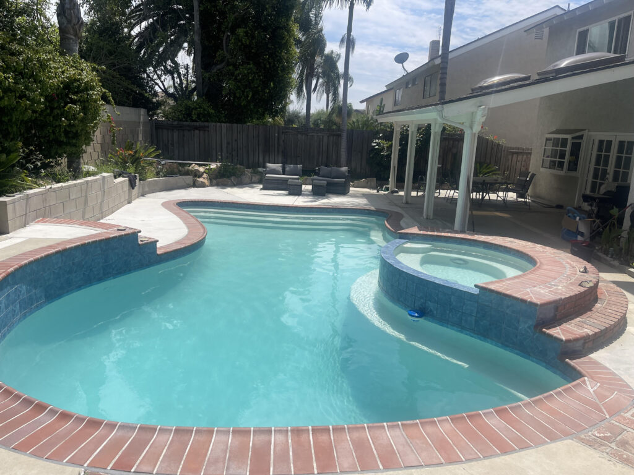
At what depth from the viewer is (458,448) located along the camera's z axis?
2.72 m

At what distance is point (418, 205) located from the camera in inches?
513

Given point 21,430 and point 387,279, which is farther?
point 387,279

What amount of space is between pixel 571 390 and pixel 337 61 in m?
32.4

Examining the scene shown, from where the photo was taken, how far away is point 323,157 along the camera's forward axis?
18.8 meters

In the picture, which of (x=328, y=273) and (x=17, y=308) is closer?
(x=17, y=308)

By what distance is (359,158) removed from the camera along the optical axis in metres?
18.5

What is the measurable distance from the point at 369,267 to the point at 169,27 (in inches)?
705

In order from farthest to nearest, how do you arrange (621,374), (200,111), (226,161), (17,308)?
(200,111)
(226,161)
(17,308)
(621,374)

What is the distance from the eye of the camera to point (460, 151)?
57.0ft

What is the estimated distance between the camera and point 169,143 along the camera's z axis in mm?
18547

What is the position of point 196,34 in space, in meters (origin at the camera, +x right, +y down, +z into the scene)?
(-5.08, -8.58, 18.98)

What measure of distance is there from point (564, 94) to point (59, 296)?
45.5 feet

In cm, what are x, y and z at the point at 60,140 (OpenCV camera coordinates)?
(-484, -183, 850)

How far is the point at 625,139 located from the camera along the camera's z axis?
423 inches

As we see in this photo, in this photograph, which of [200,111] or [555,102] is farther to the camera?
[200,111]

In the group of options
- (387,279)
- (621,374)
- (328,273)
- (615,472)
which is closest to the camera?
(615,472)

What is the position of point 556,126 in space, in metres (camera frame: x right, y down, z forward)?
(7.38, -3.43, 13.87)

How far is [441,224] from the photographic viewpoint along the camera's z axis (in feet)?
32.6

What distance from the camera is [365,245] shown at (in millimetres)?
9609

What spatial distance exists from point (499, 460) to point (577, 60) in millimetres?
8784

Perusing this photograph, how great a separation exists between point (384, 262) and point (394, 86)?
2592cm

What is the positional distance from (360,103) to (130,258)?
3866 centimetres
